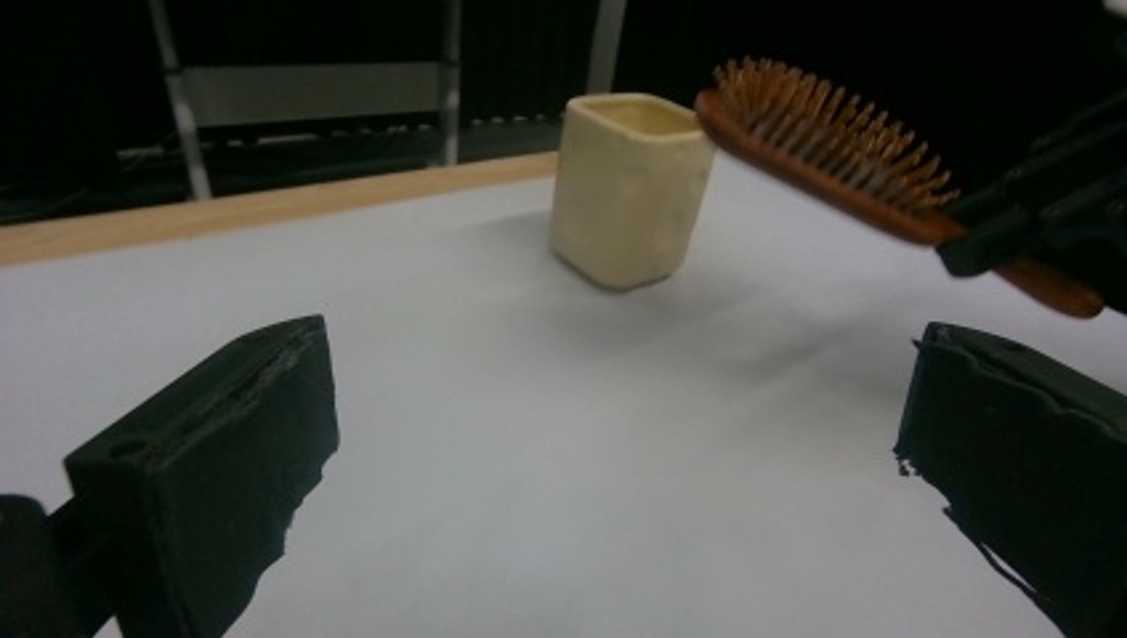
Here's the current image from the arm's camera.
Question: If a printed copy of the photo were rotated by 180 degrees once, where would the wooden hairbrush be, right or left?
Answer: Left.

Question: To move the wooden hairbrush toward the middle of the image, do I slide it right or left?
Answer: Left.

